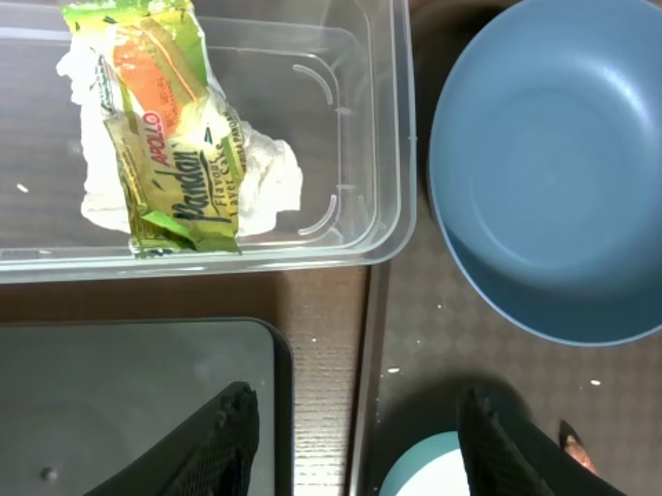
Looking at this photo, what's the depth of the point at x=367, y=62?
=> 272 mm.
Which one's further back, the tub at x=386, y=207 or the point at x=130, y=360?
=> The point at x=130, y=360.
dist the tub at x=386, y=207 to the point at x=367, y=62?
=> 134 mm.
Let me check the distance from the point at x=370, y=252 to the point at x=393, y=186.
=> 29 mm.
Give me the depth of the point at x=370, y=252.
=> 172 mm.
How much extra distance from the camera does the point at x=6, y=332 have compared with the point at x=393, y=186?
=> 80 mm.
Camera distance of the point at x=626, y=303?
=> 267 mm.
